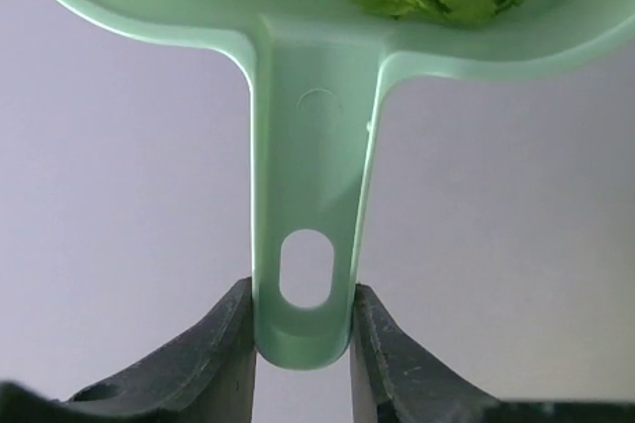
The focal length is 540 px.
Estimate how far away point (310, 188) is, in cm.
11.9
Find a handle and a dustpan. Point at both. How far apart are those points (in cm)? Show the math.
Handle: at (316, 87), depth ≈ 10.9 cm
Dustpan: at (323, 61), depth ≈ 10.6 cm
Difference across the image ≈ 0.5 cm
Depth difference = 10.9 - 10.6 = 0.3 cm
Distance = √(difference across the image² + depth difference²) = √(0.5² + 0.3²) = 0.6 cm
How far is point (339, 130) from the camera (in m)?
0.112
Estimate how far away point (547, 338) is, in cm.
34.1
